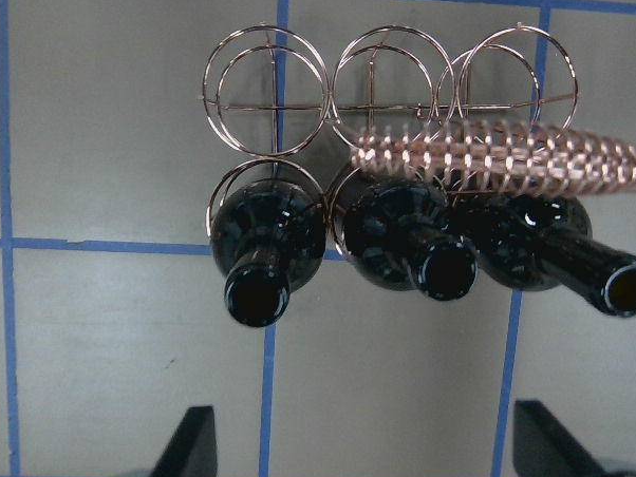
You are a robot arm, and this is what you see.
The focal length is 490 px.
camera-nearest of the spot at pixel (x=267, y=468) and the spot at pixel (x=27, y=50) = The spot at pixel (x=27, y=50)
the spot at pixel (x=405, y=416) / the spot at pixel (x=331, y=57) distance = 35.3 cm
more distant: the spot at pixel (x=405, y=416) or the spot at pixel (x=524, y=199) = The spot at pixel (x=405, y=416)
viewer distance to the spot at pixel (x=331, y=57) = 43.3 cm
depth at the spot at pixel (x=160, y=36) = 42.7 cm
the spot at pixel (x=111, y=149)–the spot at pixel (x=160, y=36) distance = 10.9 cm
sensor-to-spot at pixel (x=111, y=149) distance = 44.2 cm
